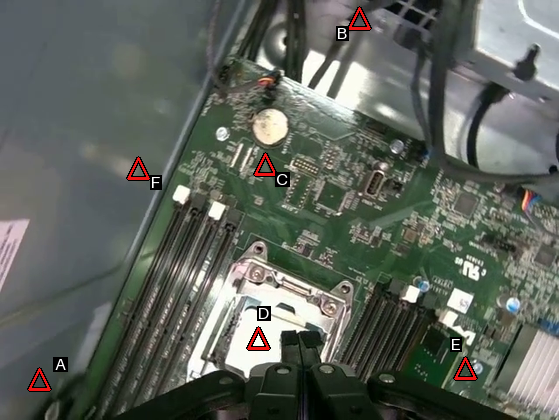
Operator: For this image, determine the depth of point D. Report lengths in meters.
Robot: 0.196 m
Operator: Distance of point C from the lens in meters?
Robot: 0.201 m
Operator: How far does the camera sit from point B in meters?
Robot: 0.208 m
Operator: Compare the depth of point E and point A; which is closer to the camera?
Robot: Point A
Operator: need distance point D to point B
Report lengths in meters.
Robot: 0.198 m
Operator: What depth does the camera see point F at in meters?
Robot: 0.157 m
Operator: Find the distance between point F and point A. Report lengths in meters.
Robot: 0.108 m
